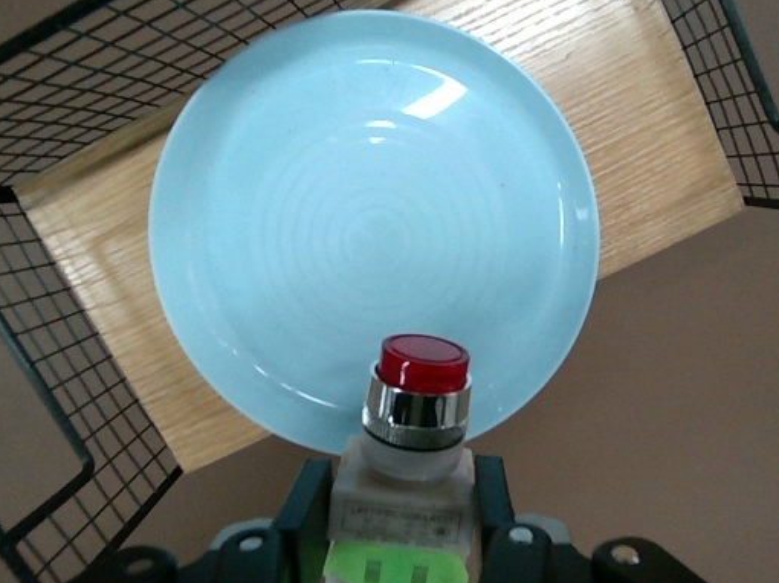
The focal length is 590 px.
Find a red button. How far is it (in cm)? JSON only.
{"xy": [420, 363], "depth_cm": 13.6}
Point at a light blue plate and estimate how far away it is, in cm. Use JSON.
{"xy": [368, 180], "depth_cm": 25.6}
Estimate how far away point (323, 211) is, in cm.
25.8
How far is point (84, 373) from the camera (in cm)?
44.1
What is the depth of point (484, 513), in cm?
12.9
